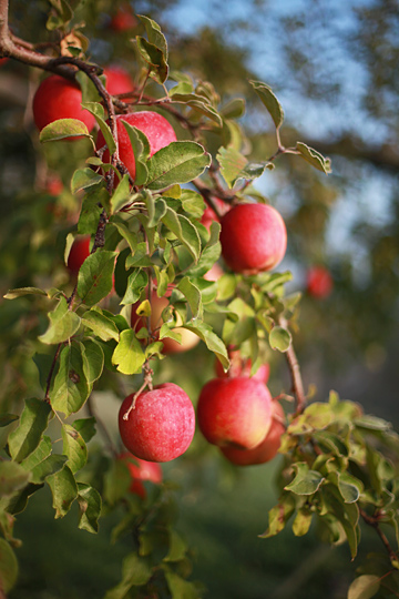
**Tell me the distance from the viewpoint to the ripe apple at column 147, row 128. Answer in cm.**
Around 72.1 cm.

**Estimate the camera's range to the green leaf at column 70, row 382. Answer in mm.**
Around 665 mm.

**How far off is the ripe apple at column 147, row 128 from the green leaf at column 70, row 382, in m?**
Around 0.264 m.

